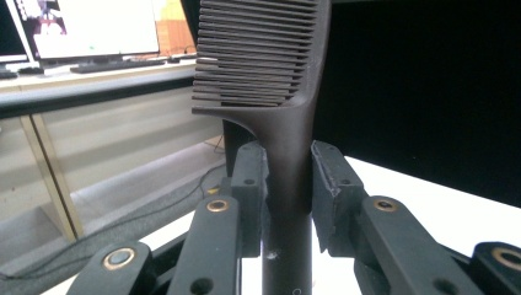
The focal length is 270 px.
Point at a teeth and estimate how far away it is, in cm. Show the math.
Location: (256, 32)
Edges: (198, 45), (307, 54)
Size in pixels = sqrt((307 - 198)^2 + (54 - 45)^2) = 109 px
Physical size: about 3.7 cm
Distance from the camera = focal length * physical size / size in pixels = 270 * 3.7 / 109 = 9.2 cm
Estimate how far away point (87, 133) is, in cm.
117.1
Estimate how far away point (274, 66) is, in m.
0.089
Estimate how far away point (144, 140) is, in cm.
137.8
